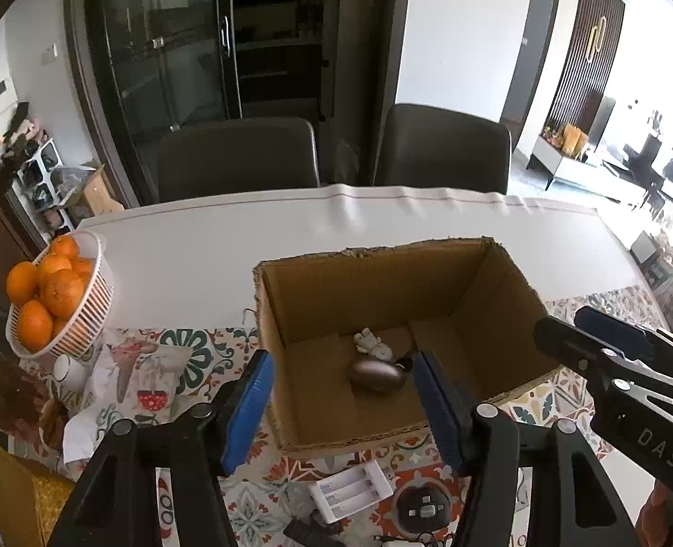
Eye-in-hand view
1. Please report the distance between the lens and the point at (455, 92). (in metres)
1.092
2. Please report the distance between the lens and the point at (576, 294). (in metres)
0.405
3. Please report the distance between the lens and the point at (503, 277). (in metres)
0.253
4. Please report the distance between the lens and the point at (278, 101). (in metres)
2.620
5. Please report the distance between the lens and the point at (400, 307). (in metres)
0.318
6. Please report the distance between the lens and the point at (381, 375). (in metres)
0.288
